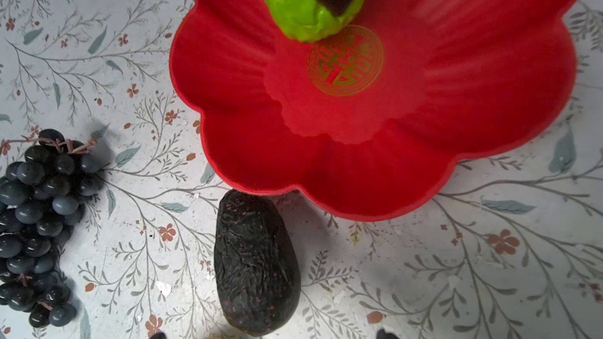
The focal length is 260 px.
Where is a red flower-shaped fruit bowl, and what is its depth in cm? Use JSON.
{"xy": [352, 118], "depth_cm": 20.7}
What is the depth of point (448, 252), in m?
0.177
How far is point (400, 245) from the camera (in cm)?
18.5
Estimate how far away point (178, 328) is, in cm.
21.7
